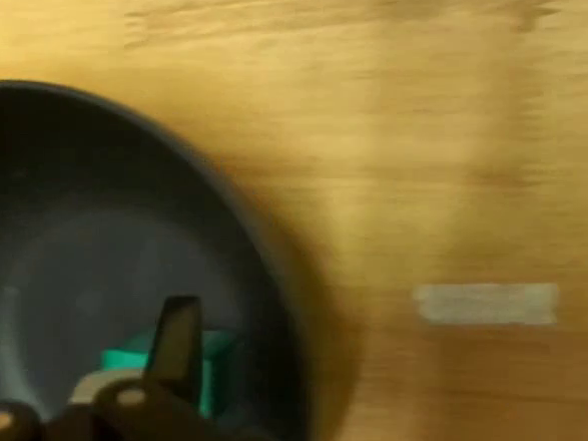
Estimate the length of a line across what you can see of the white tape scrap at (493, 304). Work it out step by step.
True span ≈ 4.1 cm
Edges: (418, 304), (556, 304)
Span in pixels = 556 − 418 = 138 px
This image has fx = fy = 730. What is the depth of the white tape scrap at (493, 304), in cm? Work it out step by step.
Depth = focal length × true span ÷ span in pixels = 730 × 4.1 ÷ 138 = 21.7 cm
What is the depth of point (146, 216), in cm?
25.3
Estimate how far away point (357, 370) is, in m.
0.241
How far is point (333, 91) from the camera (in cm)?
22.7
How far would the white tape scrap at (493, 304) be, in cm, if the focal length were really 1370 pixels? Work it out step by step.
Depth = focal length × true span ÷ span in pixels = 1370 × 4.1 ÷ 138 = 40.7 cm
